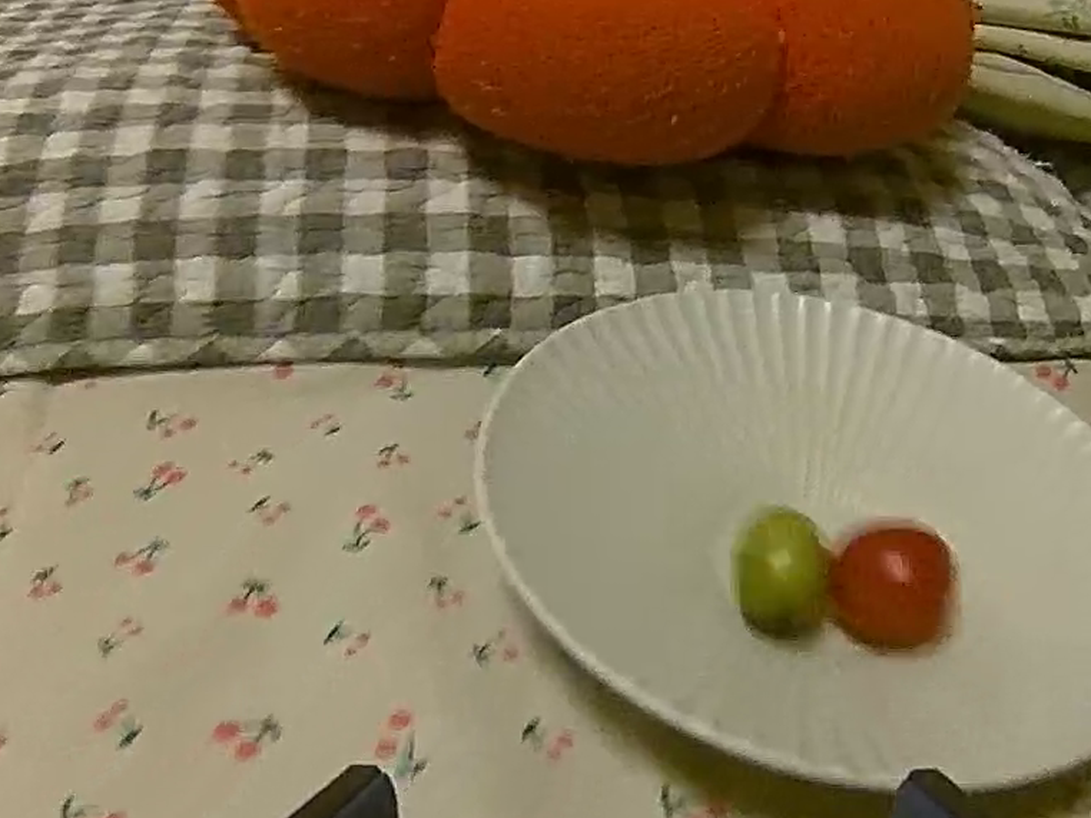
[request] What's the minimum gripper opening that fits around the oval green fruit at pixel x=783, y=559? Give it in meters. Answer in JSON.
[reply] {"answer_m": 0.026}
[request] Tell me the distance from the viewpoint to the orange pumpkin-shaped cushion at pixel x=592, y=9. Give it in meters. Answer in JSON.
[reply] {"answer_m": 0.342}
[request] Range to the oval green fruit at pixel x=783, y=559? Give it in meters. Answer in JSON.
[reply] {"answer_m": 0.294}
